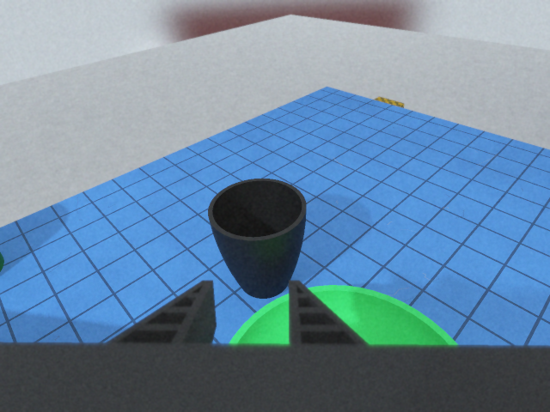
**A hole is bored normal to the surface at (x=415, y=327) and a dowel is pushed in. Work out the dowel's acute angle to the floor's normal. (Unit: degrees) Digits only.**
69

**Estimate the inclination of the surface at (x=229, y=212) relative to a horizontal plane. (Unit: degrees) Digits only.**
85

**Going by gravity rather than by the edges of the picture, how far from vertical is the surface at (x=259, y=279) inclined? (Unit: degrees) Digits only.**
11

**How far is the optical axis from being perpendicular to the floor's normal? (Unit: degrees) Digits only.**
39

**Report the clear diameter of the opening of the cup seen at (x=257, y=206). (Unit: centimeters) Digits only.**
5

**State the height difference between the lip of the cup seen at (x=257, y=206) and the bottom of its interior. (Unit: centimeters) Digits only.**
6

